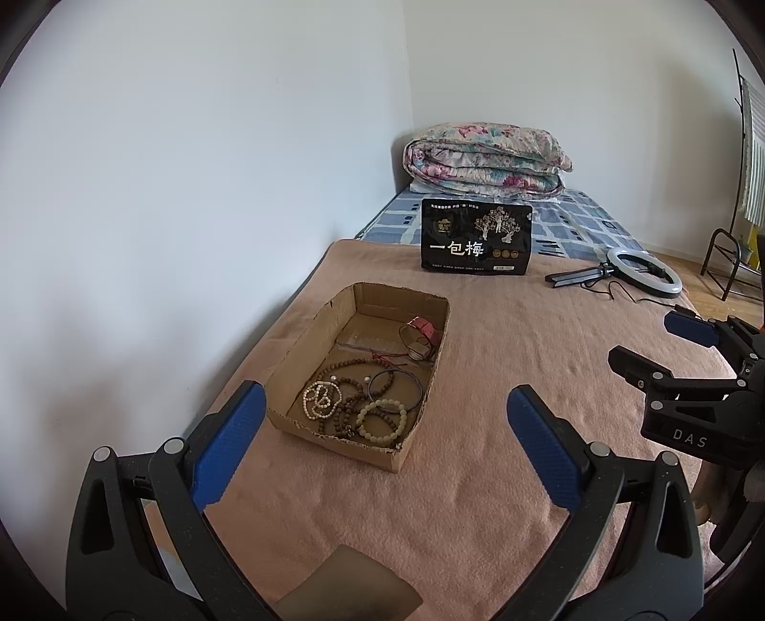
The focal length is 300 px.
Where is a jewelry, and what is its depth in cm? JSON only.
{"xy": [320, 395], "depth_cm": 36.1}
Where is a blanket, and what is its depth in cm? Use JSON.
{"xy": [474, 158], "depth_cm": 109.3}
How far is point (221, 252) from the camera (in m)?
0.39
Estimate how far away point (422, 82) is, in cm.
131.1
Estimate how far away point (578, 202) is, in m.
1.15
